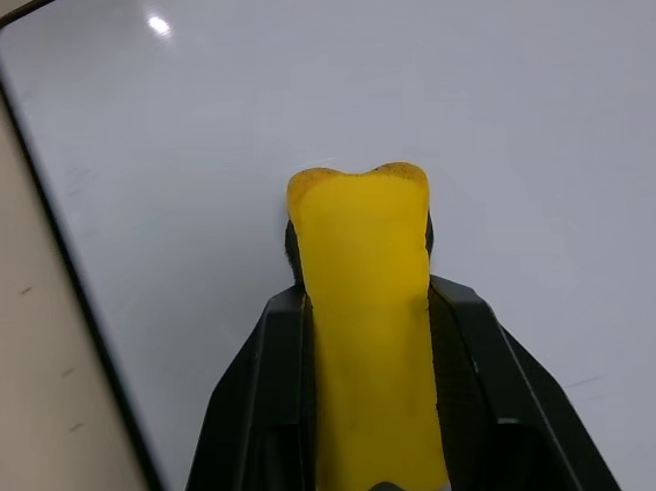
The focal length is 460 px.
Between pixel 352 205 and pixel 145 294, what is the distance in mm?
61

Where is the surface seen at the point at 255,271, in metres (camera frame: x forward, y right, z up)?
(0.118, -0.019, -0.007)

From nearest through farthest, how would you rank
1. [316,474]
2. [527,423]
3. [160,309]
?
[527,423] < [316,474] < [160,309]

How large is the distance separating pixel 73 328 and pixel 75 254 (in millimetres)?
21

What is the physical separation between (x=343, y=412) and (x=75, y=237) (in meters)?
0.090

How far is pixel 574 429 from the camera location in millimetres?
62

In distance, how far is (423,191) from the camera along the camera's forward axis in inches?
3.99

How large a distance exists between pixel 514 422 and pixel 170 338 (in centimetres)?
8.3

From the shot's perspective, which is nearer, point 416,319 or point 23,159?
point 416,319

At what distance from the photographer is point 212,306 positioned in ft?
0.380

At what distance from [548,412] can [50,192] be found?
13.8 centimetres

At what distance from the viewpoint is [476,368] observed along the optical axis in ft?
0.223

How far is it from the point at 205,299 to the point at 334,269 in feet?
0.133

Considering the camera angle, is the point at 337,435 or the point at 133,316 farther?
the point at 133,316

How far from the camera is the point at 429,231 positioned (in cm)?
10.8

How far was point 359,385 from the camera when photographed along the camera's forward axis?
88 millimetres

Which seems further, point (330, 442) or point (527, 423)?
point (330, 442)

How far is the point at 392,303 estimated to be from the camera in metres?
0.092

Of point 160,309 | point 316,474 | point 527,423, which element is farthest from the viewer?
point 160,309

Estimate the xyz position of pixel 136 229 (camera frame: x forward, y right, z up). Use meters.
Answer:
(0.125, -0.053, 0.004)

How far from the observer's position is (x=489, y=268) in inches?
4.48

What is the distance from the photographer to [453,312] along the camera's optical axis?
0.081 m

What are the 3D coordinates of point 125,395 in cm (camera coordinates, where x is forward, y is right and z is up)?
(11.1, -5.0, -3.7)
